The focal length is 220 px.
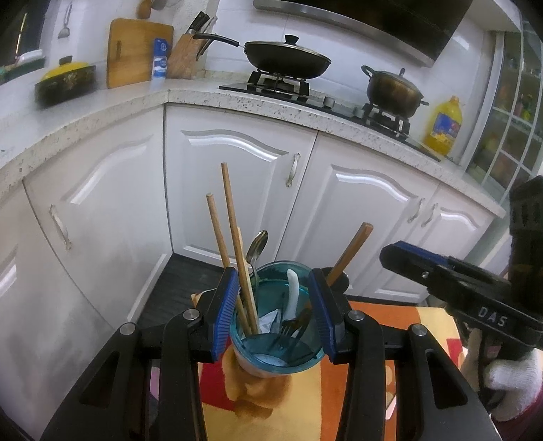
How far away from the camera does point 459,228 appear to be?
25.30 inches

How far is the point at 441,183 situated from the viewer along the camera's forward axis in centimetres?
55.1

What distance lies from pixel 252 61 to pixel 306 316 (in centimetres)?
78.8

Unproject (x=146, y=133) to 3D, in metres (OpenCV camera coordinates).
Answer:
(-0.342, -0.240, 0.493)

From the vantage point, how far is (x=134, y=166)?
487 millimetres

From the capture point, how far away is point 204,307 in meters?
0.089

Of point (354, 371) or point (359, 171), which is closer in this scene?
point (354, 371)

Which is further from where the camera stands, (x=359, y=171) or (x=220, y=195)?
(x=220, y=195)

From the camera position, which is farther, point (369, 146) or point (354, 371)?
point (369, 146)

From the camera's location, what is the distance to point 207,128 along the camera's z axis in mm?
566

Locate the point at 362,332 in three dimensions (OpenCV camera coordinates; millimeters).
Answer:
(34, 42, 69)

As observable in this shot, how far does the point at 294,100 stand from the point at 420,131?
33.69 inches

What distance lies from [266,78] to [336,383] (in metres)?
0.921

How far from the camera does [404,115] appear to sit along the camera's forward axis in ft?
2.157

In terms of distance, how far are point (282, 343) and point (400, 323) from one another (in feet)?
0.979

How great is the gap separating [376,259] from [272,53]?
847mm

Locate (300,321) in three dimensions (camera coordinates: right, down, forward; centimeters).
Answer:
(3.6, 12.7, 25.4)

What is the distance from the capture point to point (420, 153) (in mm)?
525

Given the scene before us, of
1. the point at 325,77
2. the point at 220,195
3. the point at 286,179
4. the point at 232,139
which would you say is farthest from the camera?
the point at 325,77

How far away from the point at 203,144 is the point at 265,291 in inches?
19.75

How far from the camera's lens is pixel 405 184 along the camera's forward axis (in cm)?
58.4

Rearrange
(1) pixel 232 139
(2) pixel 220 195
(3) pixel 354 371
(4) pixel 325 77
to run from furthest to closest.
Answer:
(4) pixel 325 77
(2) pixel 220 195
(1) pixel 232 139
(3) pixel 354 371

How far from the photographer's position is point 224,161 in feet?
2.054
